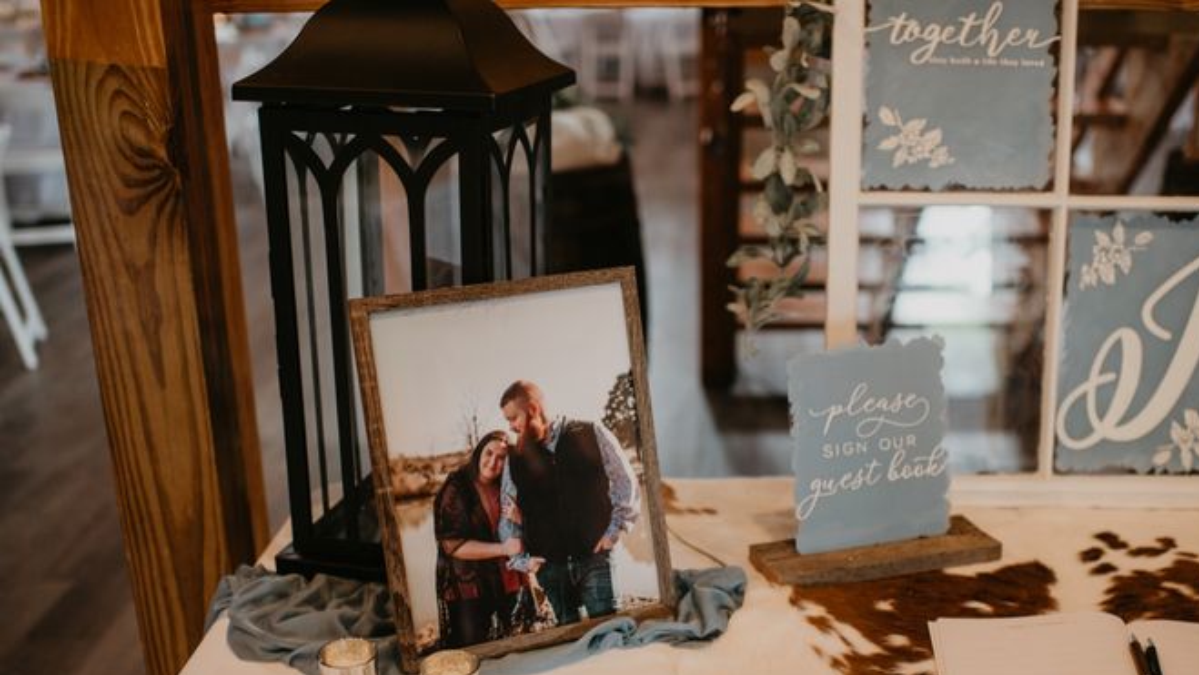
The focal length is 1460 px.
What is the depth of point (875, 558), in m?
1.524
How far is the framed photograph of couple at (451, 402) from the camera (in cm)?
133.5
